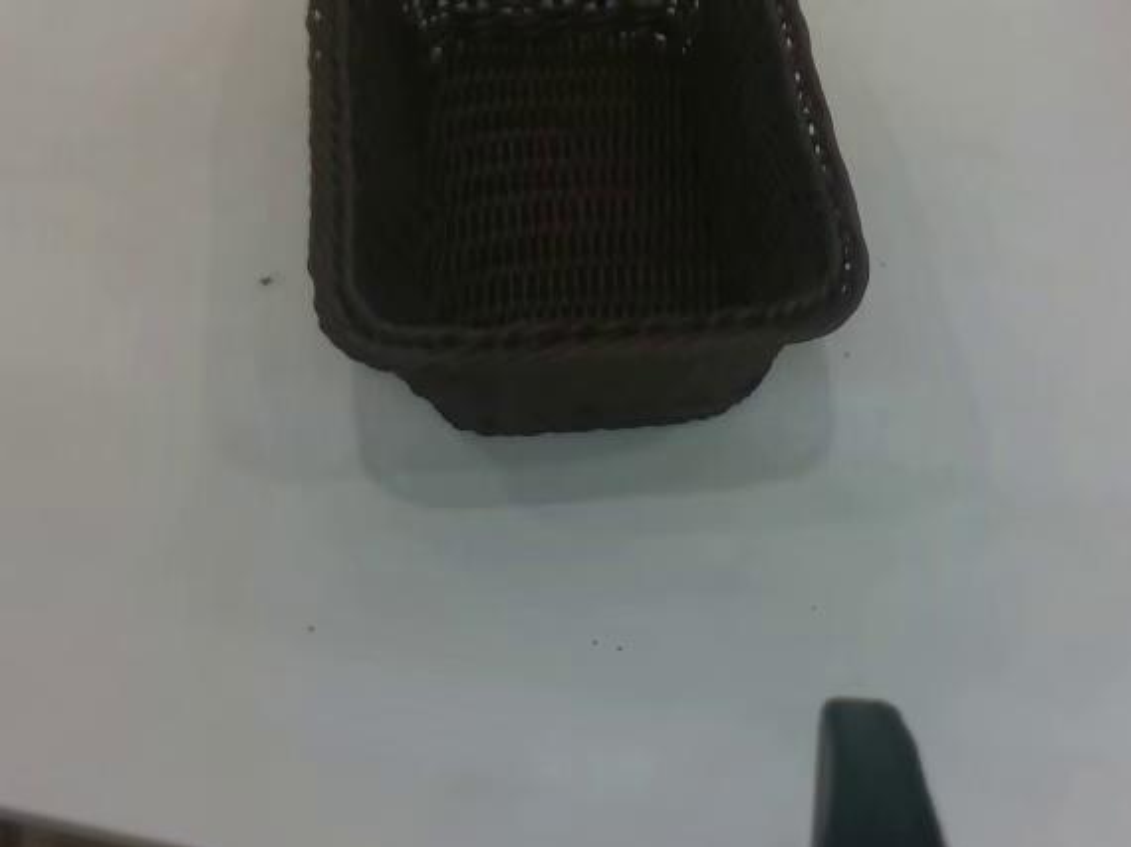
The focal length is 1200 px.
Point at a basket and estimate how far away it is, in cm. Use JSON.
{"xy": [584, 221], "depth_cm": 57.4}
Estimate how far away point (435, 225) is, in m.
0.563
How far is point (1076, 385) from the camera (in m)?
0.546
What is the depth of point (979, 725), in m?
0.461
